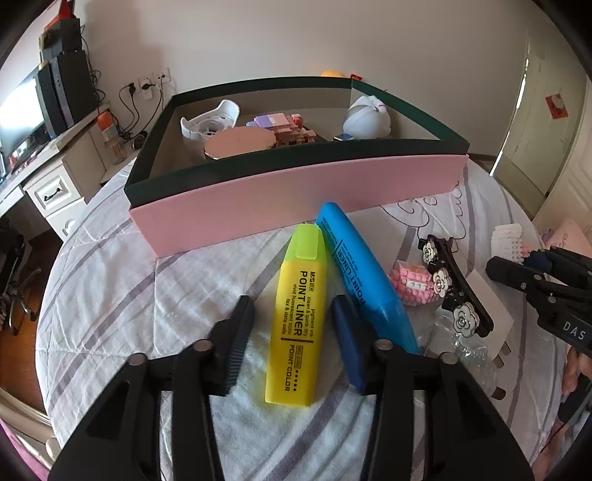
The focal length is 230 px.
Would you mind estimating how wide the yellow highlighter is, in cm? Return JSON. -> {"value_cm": 2}
